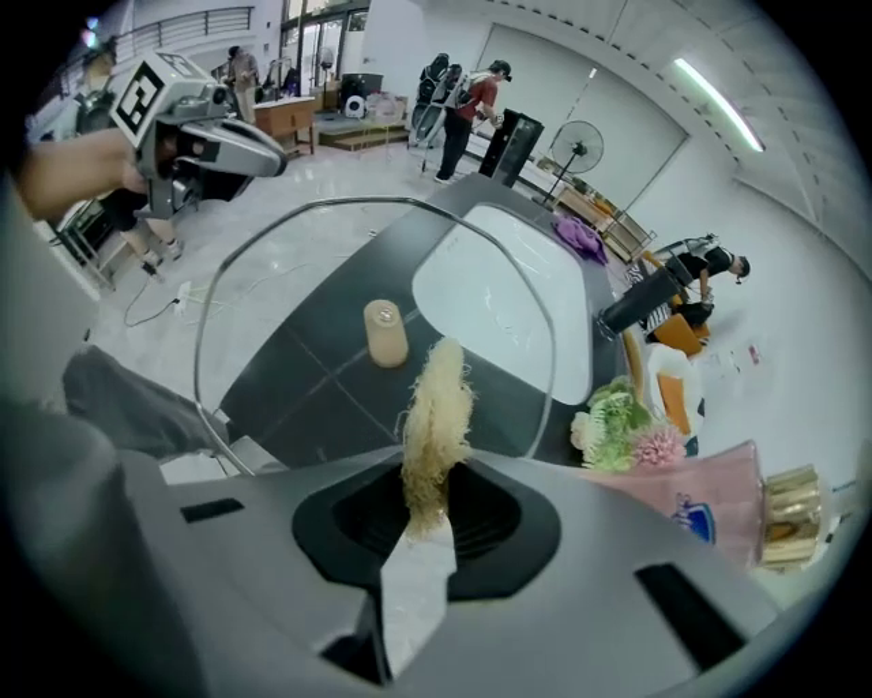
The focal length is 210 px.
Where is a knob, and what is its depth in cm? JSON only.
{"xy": [384, 334], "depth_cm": 18.4}
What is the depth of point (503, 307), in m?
0.279
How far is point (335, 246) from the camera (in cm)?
126.5
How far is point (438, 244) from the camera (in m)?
0.302
